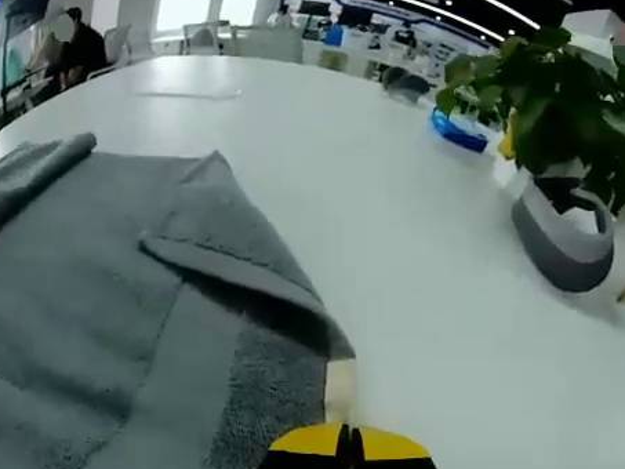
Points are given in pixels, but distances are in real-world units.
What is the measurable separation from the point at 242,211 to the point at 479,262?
193 mm

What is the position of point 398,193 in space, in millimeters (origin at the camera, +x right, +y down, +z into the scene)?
(82, -41, 275)

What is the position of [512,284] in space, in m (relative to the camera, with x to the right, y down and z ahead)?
(0.171, 0.037, 0.206)

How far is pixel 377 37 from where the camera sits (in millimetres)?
2454

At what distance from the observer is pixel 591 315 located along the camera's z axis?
0.654 ft

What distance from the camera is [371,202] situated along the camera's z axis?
25.2cm

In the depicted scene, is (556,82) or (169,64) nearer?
(556,82)

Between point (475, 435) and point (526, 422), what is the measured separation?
0.04 meters

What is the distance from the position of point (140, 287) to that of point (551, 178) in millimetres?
429

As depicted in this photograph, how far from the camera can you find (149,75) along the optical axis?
23.67 inches

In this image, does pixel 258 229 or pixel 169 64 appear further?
pixel 169 64

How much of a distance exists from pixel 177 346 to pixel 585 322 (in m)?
0.35

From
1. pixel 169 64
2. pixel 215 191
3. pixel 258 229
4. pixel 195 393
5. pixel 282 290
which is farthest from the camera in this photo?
pixel 169 64

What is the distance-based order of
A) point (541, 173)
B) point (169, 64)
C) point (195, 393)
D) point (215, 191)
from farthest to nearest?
point (169, 64) > point (541, 173) > point (215, 191) > point (195, 393)

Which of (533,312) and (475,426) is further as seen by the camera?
(533,312)

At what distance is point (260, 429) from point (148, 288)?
0.319 feet

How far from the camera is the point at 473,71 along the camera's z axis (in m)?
0.35

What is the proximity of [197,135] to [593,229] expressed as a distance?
438mm

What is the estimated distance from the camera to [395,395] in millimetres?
123

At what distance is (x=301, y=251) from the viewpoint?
0.19m

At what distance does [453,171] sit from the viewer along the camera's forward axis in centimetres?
36.2

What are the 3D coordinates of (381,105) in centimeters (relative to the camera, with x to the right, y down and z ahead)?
(13.5, -27.6, 56.2)

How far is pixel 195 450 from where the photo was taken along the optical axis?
0.09 metres
